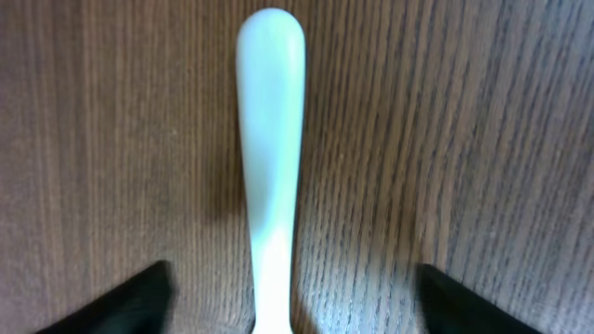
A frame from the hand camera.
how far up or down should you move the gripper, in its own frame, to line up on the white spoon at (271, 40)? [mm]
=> 68 millimeters up.
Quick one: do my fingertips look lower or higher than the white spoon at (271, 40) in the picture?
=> Lower.
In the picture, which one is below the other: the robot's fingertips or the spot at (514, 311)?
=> The spot at (514, 311).
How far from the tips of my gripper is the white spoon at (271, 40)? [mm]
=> 74 millimeters.
